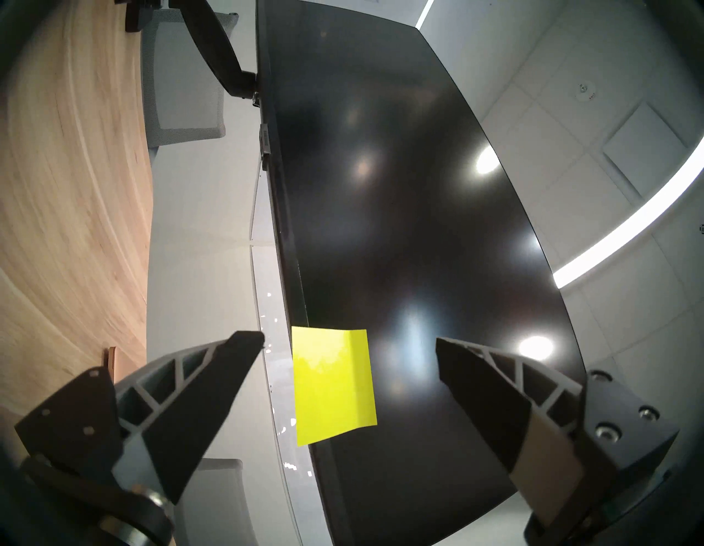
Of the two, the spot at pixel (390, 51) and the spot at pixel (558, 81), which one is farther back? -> The spot at pixel (558, 81)
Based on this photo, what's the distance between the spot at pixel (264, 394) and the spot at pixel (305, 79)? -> 232 centimeters
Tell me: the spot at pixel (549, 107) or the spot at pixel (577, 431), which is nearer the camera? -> The spot at pixel (577, 431)
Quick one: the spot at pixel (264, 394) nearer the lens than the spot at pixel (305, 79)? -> No
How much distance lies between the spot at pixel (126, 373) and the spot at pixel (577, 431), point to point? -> 49 centimeters
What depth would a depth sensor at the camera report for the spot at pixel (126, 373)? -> 34 centimeters
